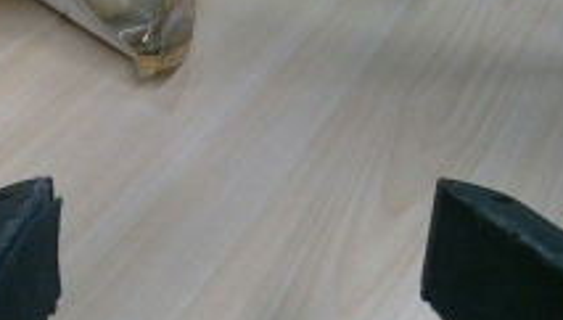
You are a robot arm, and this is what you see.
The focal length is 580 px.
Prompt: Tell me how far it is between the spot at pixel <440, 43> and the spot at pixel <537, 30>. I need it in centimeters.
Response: roughly 5.3 cm

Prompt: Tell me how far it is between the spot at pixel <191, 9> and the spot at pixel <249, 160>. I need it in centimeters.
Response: roughly 8.1 cm

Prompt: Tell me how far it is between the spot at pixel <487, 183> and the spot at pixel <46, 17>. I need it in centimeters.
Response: roughly 18.8 cm

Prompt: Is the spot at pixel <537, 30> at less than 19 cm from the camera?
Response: No

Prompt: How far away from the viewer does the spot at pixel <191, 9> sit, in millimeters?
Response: It's roughly 247 mm from the lens.

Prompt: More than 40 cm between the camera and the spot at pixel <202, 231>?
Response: No

